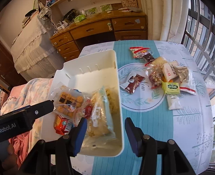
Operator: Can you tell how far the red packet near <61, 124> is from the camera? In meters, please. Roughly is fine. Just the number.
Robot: 0.24
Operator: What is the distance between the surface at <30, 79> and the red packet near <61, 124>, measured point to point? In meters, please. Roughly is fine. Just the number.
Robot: 2.18
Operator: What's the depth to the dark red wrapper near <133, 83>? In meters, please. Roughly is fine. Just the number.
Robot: 0.29
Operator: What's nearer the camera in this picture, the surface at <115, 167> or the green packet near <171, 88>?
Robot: surface at <115, 167>
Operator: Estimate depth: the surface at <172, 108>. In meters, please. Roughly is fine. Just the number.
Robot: 0.22
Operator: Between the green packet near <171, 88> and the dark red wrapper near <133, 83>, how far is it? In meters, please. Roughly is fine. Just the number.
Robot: 0.13
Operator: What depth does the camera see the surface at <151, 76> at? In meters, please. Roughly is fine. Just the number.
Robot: 0.28
